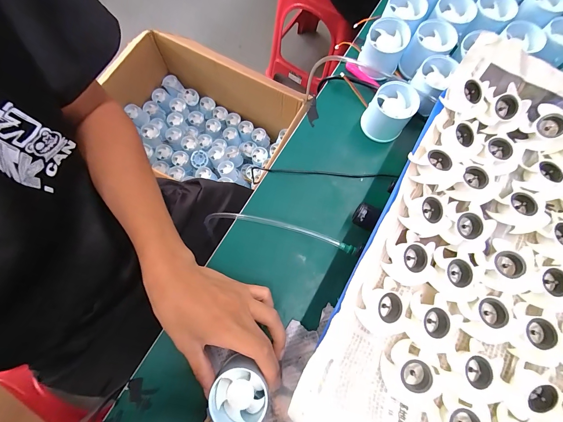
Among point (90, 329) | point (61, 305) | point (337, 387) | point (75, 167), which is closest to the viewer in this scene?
point (337, 387)

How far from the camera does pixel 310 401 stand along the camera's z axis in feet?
0.631

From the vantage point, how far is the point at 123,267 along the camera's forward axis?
38.7 centimetres

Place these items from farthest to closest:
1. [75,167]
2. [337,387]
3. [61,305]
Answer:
[61,305] → [75,167] → [337,387]

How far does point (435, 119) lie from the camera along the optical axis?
25.7 centimetres

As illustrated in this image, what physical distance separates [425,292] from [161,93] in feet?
3.222

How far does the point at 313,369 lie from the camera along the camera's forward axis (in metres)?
0.199

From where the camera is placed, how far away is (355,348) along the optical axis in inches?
8.38

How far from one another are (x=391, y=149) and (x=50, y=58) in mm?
373

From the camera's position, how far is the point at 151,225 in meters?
0.287

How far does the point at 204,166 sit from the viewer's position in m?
0.854

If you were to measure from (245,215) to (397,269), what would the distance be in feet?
0.573

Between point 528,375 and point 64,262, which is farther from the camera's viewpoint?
point 64,262

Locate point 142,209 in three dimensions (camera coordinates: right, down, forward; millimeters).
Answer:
(-149, -1, 290)

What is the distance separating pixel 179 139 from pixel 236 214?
2.139 ft

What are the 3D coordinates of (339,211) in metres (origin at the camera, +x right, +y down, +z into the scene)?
(0.070, 0.000, 0.327)

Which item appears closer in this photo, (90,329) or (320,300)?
(320,300)

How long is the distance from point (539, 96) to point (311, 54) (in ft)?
4.275

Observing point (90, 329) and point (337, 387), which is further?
point (90, 329)

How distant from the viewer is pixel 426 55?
34.2 centimetres

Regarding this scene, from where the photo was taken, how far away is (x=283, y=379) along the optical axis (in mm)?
281

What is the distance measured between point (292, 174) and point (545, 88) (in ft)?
0.862

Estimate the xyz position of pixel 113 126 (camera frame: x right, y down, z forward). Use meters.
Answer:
(-0.191, -0.096, 0.306)
